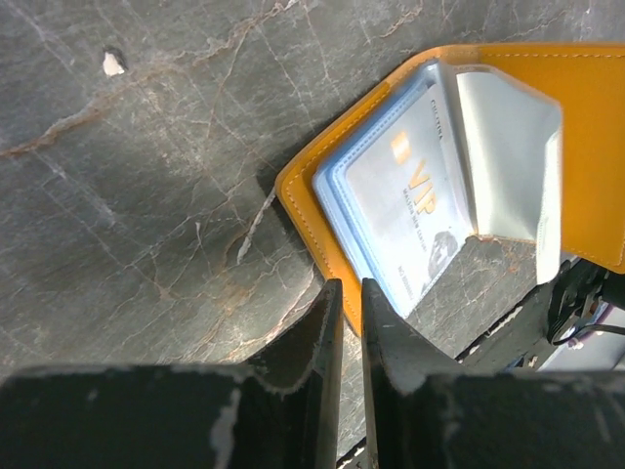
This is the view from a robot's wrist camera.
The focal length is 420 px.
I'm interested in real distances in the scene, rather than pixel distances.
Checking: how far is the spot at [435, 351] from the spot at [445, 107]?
10.8 centimetres
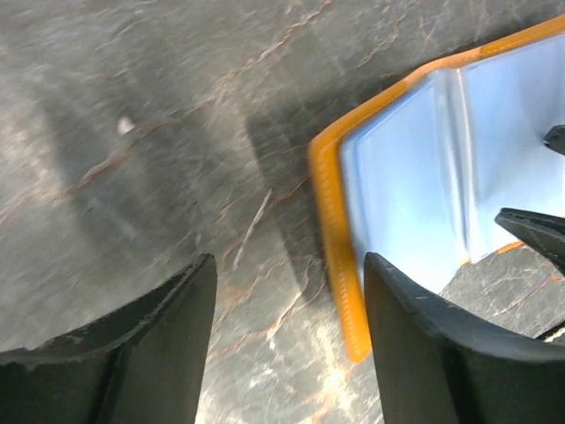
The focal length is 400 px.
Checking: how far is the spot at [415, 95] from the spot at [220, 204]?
8.3 centimetres
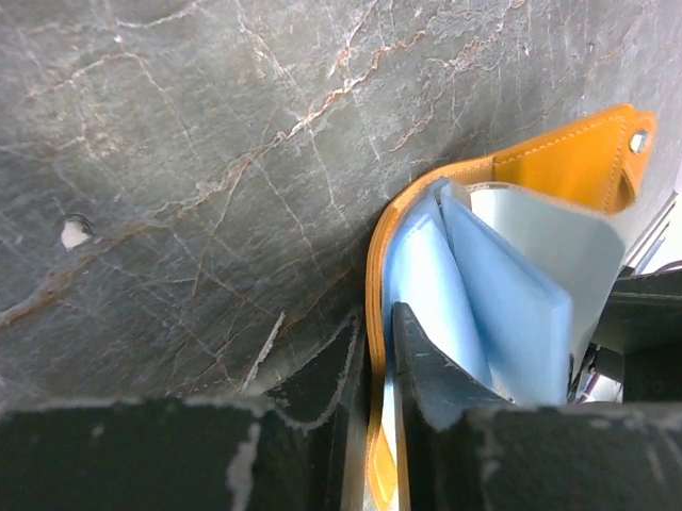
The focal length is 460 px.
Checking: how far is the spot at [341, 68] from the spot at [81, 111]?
6.0 centimetres
